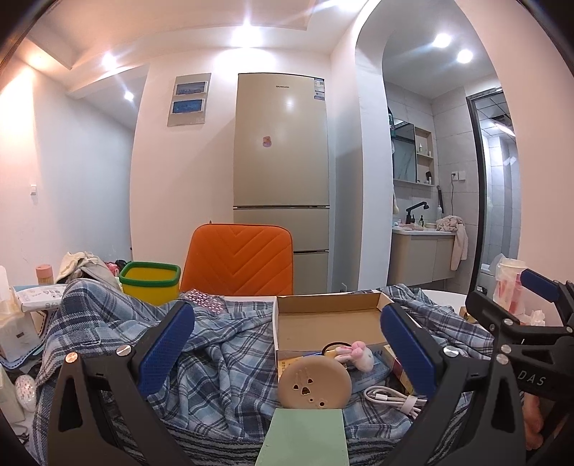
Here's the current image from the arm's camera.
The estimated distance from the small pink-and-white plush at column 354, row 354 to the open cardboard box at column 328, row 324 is 0.2 m.
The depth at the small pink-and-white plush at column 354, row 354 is 0.2 m.
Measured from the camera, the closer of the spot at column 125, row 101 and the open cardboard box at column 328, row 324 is the open cardboard box at column 328, row 324.
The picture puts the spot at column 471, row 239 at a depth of 1.5 m.
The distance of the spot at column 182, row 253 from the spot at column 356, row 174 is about 1.4 m.
